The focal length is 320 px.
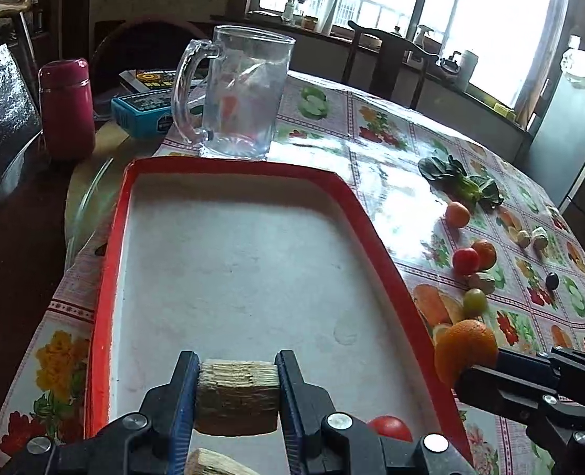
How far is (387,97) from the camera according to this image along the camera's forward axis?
1452mm

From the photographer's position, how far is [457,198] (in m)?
0.468

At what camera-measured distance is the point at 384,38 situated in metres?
1.299

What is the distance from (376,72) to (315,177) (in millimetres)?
1360

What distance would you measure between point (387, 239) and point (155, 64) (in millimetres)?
1625

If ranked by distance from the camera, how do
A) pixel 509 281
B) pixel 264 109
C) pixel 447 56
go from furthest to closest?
1. pixel 447 56
2. pixel 509 281
3. pixel 264 109

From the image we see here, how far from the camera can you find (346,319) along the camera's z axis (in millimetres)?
231

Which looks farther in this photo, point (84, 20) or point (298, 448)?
point (84, 20)

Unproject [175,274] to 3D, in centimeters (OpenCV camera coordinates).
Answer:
(-8.2, 2.6, 21.7)

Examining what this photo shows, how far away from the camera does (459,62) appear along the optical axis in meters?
1.451

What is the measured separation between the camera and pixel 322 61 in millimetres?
1441

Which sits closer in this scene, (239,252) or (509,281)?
(239,252)

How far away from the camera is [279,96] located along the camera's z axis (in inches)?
12.72

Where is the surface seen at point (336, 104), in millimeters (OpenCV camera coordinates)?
(80, -223, 511)

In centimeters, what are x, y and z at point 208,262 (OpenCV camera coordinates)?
(-6.2, 1.8, 23.4)

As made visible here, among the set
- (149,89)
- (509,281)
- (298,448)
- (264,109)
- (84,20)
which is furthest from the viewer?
(84,20)

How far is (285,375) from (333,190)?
0.251 meters

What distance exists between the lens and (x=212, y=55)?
0.837 ft

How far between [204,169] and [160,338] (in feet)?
0.560

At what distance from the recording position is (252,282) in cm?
23.2

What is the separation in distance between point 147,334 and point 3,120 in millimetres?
568

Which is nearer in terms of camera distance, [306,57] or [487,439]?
[487,439]

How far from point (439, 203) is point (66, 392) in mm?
474
